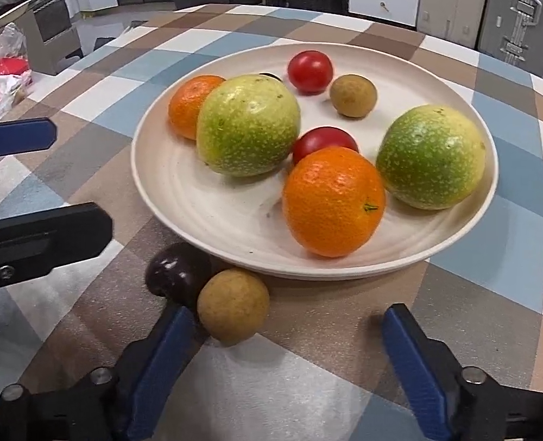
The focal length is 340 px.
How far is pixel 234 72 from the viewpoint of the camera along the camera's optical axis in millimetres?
243

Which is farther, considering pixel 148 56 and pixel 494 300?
pixel 148 56

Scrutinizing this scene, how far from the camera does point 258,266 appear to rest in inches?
4.92

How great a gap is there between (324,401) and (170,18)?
21.60 inches

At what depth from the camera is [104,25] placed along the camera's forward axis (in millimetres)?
2286

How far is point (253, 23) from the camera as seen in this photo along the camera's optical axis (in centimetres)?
38.2

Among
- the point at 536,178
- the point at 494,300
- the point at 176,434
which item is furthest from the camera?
the point at 536,178

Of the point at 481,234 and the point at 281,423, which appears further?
the point at 481,234

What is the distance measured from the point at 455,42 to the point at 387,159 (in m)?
1.726

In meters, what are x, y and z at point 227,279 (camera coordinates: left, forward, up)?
(0.017, 0.126, -0.022)

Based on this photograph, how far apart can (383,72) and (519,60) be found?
1.576m

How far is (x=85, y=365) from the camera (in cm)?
13.0

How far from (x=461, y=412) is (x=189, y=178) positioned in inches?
7.01

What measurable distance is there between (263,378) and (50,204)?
0.186 metres

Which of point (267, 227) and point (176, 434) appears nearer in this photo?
point (176, 434)

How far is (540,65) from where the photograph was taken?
1.092 m

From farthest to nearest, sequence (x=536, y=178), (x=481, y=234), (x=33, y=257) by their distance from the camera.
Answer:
(x=536, y=178) → (x=481, y=234) → (x=33, y=257)

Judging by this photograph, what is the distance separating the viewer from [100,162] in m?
0.221

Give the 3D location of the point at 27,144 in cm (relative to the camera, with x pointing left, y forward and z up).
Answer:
(14.2, 15.2, 4.4)

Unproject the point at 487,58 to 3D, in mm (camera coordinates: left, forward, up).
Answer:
(-263, 312, 203)

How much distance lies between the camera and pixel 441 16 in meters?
1.287

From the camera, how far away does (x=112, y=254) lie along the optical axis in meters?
0.169

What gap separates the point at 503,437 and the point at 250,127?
154 mm
